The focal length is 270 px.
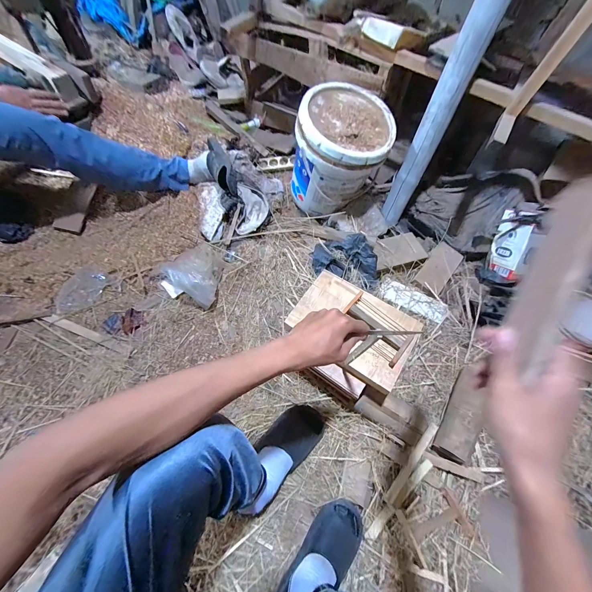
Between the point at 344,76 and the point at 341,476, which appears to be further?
the point at 344,76

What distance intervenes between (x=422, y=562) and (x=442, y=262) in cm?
83.9

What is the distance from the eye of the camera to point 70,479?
0.208 m

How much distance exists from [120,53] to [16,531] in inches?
76.49

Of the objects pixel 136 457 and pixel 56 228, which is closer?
pixel 136 457

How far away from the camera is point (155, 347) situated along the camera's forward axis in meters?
0.768

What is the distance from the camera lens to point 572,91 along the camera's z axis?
3.260 ft

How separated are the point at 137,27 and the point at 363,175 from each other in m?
1.508

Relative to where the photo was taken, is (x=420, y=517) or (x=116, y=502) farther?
(x=420, y=517)

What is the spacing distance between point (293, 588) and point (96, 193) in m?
1.188

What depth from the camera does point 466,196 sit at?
3.307ft

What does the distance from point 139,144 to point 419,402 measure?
128.0 cm

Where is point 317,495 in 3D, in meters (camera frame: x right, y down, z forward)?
(0.053, 0.480, 0.655)

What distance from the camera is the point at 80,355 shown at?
72.8 centimetres

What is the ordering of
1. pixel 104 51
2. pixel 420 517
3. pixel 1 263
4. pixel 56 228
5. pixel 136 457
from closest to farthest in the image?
pixel 136 457, pixel 420 517, pixel 1 263, pixel 56 228, pixel 104 51

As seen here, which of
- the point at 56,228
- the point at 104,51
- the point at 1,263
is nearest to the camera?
the point at 1,263

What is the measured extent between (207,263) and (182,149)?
1.926ft

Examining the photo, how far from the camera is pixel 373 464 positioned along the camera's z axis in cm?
66.7

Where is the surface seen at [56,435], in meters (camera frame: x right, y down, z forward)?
(-0.186, 0.108, 0.211)

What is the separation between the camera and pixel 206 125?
1.153 m

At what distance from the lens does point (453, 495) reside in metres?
0.670

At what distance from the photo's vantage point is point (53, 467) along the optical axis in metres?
0.197

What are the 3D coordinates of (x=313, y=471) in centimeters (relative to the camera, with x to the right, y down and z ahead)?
(4.2, 43.4, 67.5)
